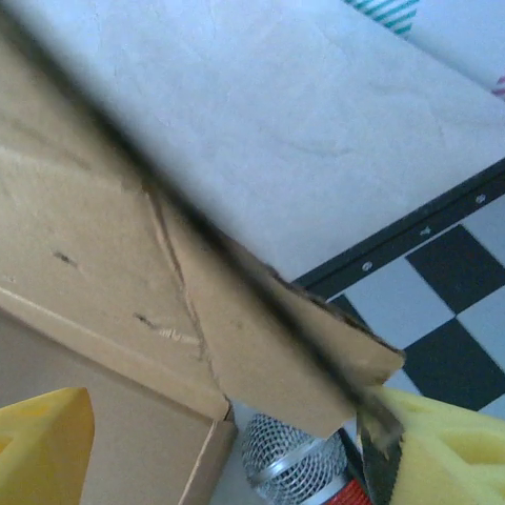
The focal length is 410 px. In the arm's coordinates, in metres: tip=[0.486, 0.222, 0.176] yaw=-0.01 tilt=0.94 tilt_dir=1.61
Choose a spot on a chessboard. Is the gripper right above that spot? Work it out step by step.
Chessboard: pixel (455, 284)
Where the gripper would land: (241, 440)
Error right in the picture ≈ 0.115 m
Error up in the picture ≈ 0.073 m
Picture right, in the arm's axes = (cos(yaw), sin(yaw)) = (cos(-0.01), sin(-0.01)) = (1.000, -0.010)
Picture up, in the arm's axes = (-sin(yaw), cos(yaw)) = (0.010, 1.000)
Move = error right * picture right + error up * picture up = 0.115 * (1.000, -0.010) + 0.073 * (0.010, 1.000) = (0.116, 0.072) m
Target = tip + move = (0.486, 0.222) + (0.116, 0.072) = (0.602, 0.294) m
Length of the move = sqrt(0.116^2 + 0.072^2) = 0.137 m
Lined up (within 0.02 m)? 0.137 >= 0.02, so no
